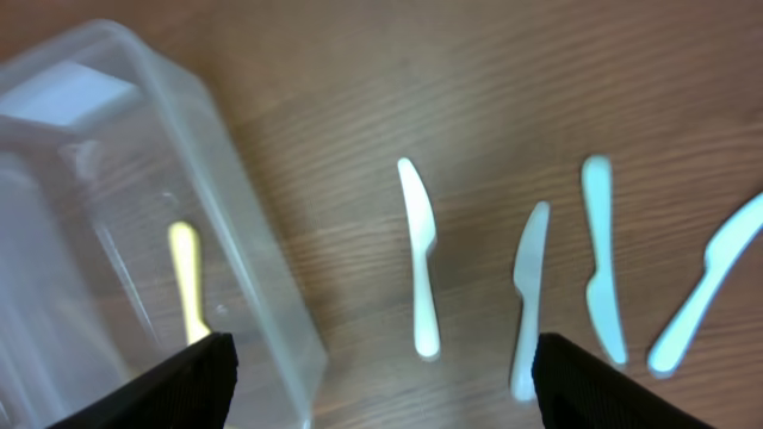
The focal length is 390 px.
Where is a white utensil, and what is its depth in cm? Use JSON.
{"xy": [528, 263], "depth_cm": 32.8}
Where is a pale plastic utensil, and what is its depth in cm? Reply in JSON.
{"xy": [422, 231], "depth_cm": 33.7}
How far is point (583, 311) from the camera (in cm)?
32.7
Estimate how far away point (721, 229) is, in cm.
30.6
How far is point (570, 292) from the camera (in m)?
0.326
